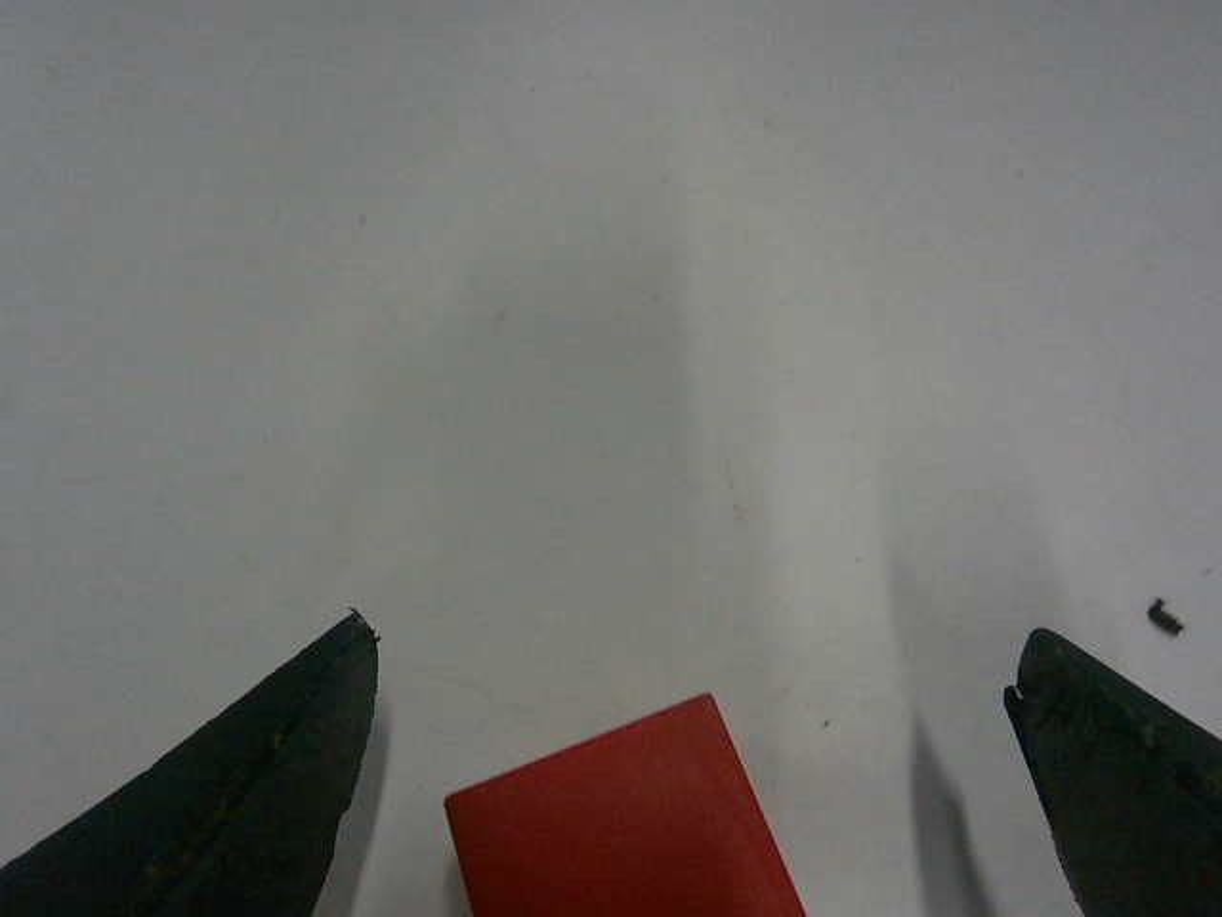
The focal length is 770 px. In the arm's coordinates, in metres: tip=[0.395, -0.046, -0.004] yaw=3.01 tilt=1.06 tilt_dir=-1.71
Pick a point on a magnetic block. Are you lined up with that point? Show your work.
Magnetic block: at (621, 820)
Going straight down, the gripper lands at: (680, 706)
Error right in the image ≈ -0.009 m
Error up in the image ≈ -0.021 m
Image right, in the arm's axes = (cos(yaw), sin(yaw)) = (cos(3.01), sin(3.01)) = (-0.991, 0.131)
Image up, in the arm's axes = (-sin(yaw), cos(yaw)) = (-0.131, -0.991)
Move = error right · image right + error up · image up = -0.009 · (-0.991, 0.131) + (-0.021) · (-0.131, -0.991) = (0.012, 0.020) m
Target = tip + move = (0.395, -0.046) + (0.012, 0.020) = (0.407, -0.026) m
Distance to move = √(0.012² + 0.020²) = 0.023 m
Lined up (within 0.02 m)? 0.023 ≥ 0.02, so no
